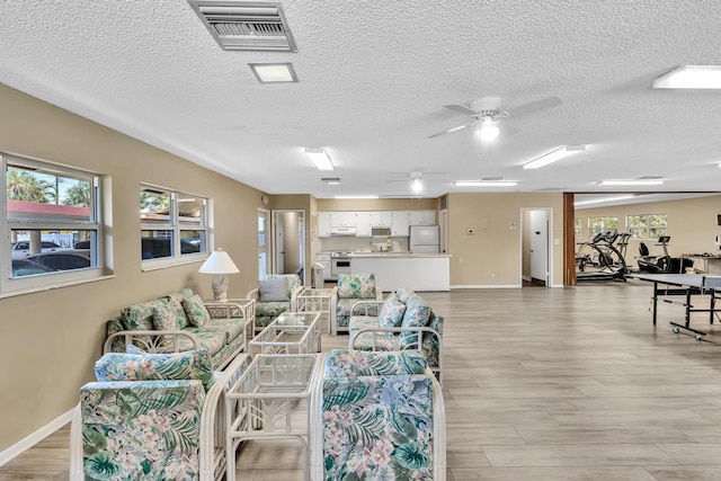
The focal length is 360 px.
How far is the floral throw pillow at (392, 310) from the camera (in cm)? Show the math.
Edges: (395, 292), (384, 327)
True size: about 37.1 cm
Apparent size = sqrt((395 - 384)^2 + (327 - 292)^2) = 37 px
Distance = focal length * true size / apparent size = 360 * 37.1 / 37 = 361.0 cm
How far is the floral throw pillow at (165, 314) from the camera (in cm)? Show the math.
Edges: (162, 300), (162, 331)
True size: about 27.6 cm
Apparent size = 331 - 300 = 31 px
Distance = focal length * true size / apparent size = 360 * 27.6 / 31 = 320.5 cm
